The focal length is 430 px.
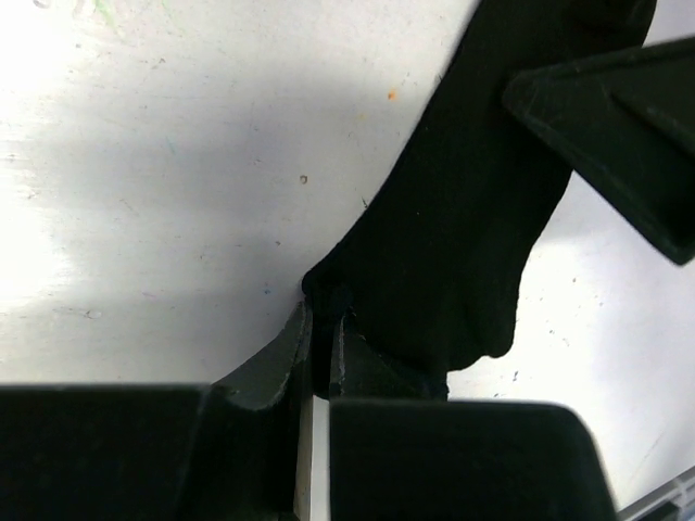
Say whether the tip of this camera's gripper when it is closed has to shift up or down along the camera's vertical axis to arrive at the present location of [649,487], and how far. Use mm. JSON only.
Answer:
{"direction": "down", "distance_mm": 201}

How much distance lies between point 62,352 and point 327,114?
0.107 meters

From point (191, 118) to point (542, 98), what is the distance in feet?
0.371

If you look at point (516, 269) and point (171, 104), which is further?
point (516, 269)

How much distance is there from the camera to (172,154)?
4.72 inches

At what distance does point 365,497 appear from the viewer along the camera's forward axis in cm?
3.0

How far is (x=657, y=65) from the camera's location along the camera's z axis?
122 millimetres

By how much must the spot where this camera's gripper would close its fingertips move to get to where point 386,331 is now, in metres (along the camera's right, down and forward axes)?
(0.022, 0.010, 0.025)

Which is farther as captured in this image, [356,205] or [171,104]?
[356,205]

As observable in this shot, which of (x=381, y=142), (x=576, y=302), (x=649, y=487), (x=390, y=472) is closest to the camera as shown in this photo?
(x=390, y=472)

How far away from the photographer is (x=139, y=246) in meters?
0.123

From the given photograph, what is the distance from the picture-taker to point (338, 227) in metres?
0.153

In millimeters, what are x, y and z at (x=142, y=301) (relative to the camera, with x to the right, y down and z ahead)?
(-61, 11, 127)

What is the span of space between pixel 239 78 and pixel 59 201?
0.194 ft

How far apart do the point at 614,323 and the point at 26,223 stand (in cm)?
31.3

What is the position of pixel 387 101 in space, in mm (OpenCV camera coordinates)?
(14, -57, 148)

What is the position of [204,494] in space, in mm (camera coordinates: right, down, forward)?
(-11, 18, 34)

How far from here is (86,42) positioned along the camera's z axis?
4.06 inches

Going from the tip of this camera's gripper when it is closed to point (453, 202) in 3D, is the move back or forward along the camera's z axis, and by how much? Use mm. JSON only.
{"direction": "forward", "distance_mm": 22}

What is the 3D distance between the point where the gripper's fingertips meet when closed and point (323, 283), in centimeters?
1.2

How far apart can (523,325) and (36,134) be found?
222 mm

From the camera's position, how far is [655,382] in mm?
340

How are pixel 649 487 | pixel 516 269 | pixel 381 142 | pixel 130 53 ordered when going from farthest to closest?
pixel 649 487
pixel 516 269
pixel 381 142
pixel 130 53

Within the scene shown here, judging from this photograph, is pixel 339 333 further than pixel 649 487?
No

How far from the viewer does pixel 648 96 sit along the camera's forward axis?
125 millimetres

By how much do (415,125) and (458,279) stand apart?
0.068 m

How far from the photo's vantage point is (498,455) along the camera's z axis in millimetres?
32
